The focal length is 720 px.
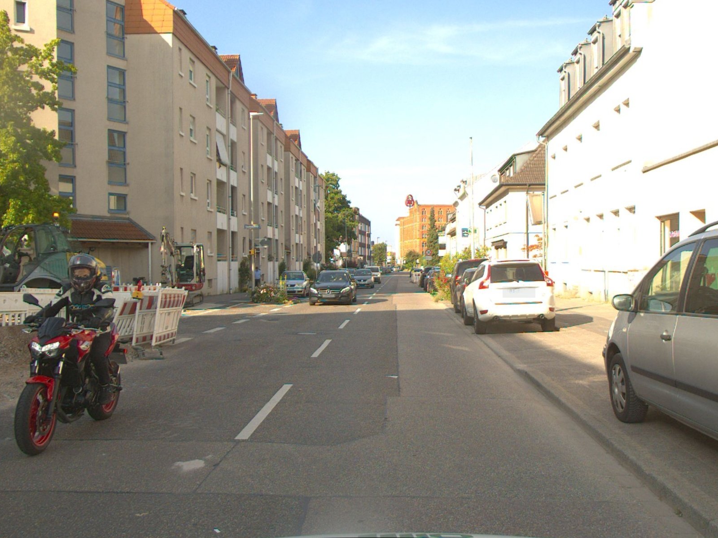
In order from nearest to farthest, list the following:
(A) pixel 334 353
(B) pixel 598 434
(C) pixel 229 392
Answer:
(B) pixel 598 434, (C) pixel 229 392, (A) pixel 334 353

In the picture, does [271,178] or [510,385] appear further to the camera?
[271,178]

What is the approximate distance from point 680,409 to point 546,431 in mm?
1439

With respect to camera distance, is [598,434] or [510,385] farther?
[510,385]

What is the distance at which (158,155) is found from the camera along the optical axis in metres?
34.1

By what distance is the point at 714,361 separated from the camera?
189 inches

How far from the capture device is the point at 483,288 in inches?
643

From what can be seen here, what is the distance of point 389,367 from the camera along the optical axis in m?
11.1

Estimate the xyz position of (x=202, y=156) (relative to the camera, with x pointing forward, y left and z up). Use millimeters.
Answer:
(38983, 8374, 5742)

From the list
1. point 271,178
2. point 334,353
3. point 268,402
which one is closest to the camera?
point 268,402

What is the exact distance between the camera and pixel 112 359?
7.24m

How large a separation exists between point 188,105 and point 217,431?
32.0 m

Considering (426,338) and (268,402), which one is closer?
(268,402)

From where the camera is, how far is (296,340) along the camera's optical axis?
15233 mm

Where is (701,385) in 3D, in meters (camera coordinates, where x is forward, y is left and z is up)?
(5.04, -2.41, -0.78)

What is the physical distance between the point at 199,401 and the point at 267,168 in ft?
166

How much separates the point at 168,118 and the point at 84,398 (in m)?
29.2

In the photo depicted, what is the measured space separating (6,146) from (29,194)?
218cm

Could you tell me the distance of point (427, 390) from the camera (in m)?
8.98

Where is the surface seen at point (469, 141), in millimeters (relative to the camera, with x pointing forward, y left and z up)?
(32968, -5046, 5538)

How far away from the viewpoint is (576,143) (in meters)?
29.9

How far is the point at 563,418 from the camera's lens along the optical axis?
7.42 m

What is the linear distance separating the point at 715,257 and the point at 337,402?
4435 mm
